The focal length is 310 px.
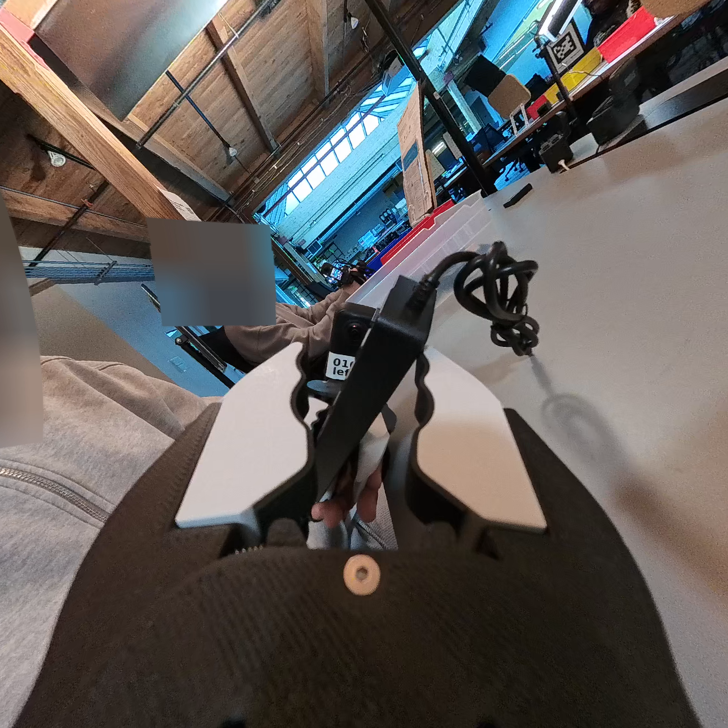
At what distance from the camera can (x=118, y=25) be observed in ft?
5.526

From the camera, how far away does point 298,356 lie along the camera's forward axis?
11.7cm

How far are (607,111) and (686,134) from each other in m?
0.242

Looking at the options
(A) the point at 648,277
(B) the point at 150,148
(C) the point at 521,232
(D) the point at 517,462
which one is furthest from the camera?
(B) the point at 150,148

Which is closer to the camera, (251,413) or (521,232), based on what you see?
(251,413)

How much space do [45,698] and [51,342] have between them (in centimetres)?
457.1

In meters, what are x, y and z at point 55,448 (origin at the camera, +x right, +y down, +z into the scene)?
(-0.240, 0.066, 0.238)

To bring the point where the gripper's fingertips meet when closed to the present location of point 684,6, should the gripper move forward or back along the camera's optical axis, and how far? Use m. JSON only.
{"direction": "forward", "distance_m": 0.119}

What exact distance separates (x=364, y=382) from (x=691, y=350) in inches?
7.26

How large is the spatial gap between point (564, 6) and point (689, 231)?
2.258m

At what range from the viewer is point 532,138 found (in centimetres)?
236.5

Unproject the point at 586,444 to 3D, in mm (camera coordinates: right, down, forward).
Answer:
(125, 45, 171)

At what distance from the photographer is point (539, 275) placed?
0.364 metres

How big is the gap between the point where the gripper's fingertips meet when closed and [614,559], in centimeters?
10.9

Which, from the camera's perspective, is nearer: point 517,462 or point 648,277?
point 517,462

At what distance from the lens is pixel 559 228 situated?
42.2cm

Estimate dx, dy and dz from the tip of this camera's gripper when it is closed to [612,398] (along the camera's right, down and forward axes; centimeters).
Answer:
(14.7, 2.7, 3.5)

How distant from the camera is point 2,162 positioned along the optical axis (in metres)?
2.617

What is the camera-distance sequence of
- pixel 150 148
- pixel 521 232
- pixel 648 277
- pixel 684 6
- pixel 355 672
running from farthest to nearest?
pixel 150 148 → pixel 521 232 → pixel 684 6 → pixel 648 277 → pixel 355 672

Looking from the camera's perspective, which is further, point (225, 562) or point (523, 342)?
point (523, 342)

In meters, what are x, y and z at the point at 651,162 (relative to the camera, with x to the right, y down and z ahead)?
(0.354, -0.247, 0.376)

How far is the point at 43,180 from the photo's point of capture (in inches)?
118.18

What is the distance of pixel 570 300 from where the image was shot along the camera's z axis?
28.2 cm

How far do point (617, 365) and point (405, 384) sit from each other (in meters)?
0.232

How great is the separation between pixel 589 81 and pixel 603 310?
234.8 centimetres

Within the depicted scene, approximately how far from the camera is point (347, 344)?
298mm

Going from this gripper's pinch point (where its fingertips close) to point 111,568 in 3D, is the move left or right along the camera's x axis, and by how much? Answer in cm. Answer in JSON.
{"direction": "left", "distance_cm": 4.4}
